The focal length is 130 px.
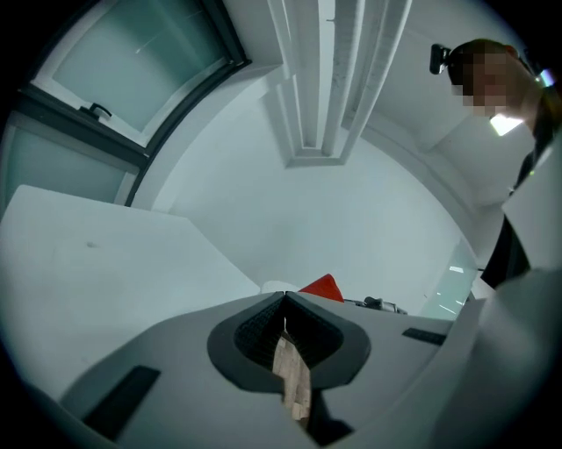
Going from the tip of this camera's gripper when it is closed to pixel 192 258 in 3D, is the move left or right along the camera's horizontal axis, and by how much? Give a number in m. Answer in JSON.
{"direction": "left", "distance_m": 0.359}

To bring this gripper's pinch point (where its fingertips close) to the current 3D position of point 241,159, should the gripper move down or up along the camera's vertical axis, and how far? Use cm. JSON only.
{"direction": "up", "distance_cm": 50.2}

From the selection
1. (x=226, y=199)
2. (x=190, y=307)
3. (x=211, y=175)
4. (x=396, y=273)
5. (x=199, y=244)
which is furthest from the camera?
(x=396, y=273)

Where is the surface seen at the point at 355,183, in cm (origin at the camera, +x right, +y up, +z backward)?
(77.9, 44.0, -127.8)

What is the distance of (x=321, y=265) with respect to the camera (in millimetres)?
1252

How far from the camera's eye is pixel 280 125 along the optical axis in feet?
2.974

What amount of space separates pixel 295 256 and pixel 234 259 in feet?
2.249

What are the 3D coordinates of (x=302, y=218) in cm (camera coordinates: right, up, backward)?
(20.7, 6.1, -133.6)

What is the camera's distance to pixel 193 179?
624mm

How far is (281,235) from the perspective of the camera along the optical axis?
1357mm

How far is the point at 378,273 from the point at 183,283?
153.5 cm

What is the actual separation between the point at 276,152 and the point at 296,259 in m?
1.040

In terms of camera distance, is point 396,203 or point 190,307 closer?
point 190,307

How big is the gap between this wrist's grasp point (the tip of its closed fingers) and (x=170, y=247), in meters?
0.514

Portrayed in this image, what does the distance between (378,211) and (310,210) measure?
28.70 inches

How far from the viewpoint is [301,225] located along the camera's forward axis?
1.330 metres

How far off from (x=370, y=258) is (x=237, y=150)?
1.476m

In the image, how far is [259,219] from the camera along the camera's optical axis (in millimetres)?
1418

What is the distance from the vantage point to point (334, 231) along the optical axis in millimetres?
1265

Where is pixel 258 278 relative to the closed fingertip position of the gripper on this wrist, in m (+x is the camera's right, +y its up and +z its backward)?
(-0.263, -0.529, -1.256)

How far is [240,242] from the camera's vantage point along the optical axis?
1435mm

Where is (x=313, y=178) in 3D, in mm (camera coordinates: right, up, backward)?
(334, 503, -1369)

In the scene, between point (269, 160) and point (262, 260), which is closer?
point (269, 160)

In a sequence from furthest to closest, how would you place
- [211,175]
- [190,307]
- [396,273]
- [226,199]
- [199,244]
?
[396,273] → [226,199] → [211,175] → [199,244] → [190,307]

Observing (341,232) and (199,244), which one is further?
(341,232)

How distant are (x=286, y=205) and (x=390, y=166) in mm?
1319

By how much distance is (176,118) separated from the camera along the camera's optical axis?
49.5 centimetres
